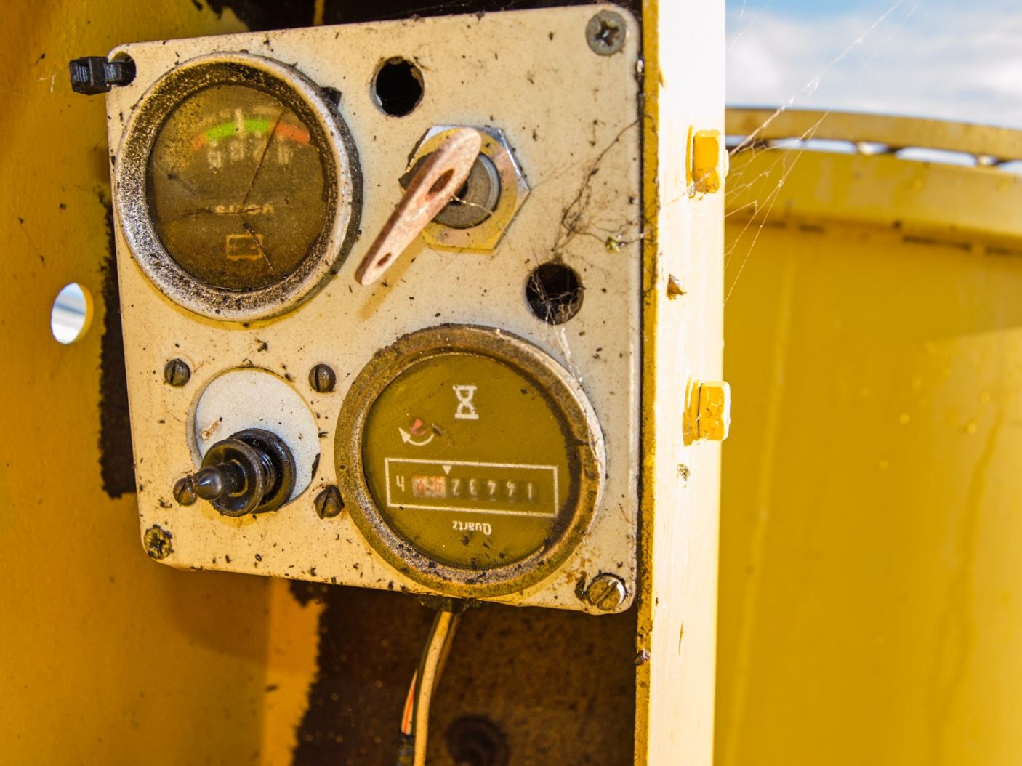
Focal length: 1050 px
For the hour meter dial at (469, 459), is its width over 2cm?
Yes
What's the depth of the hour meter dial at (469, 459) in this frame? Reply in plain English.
Approximately 21.4cm.
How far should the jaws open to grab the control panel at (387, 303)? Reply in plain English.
11.9cm or so.
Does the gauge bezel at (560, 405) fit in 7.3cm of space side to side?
Yes
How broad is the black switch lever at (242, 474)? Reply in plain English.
1.7cm
